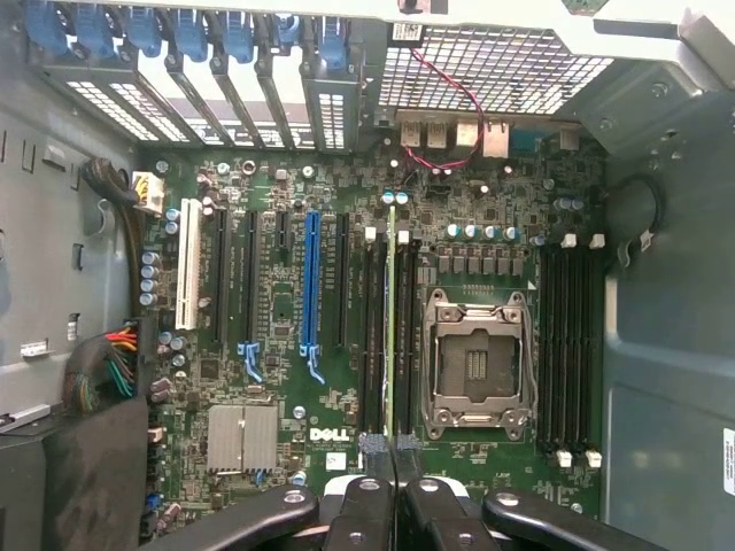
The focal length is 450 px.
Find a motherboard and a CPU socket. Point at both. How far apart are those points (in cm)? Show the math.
Motherboard: pixel (342, 297), depth ≈ 30.9 cm
CPU socket: pixel (476, 366), depth ≈ 31.4 cm
Offset across the image ≈ 10.4 cm
Depth offset = 31.4 - 30.9 = 0.5 cm
Distance = sqrt(offset across the image^2 + depth offset^2) = sqrt(10.4^2 + 0.5^2) = 10.4 cm
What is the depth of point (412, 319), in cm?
31.3
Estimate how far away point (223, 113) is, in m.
0.255
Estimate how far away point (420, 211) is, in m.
0.319
